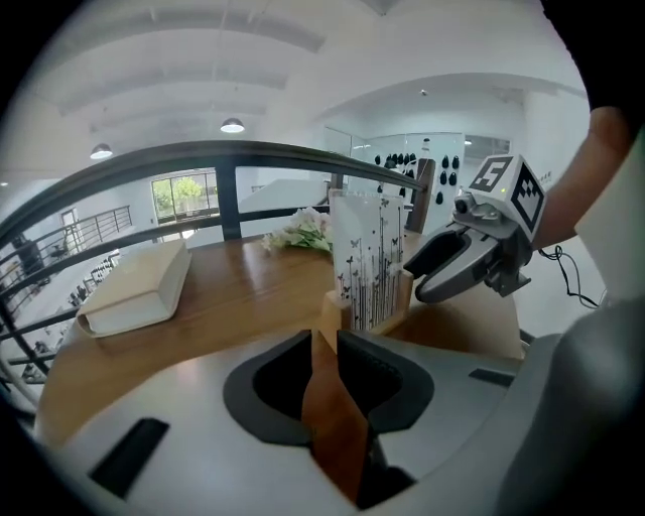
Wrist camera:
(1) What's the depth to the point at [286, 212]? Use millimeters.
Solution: 549
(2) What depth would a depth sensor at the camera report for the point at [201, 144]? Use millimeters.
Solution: 291
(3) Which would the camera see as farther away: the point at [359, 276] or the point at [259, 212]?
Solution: point at [259, 212]
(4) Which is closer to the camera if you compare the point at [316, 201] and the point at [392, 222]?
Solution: point at [392, 222]
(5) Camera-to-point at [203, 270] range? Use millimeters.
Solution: 249
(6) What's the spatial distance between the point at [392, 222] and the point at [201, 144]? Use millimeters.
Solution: 509
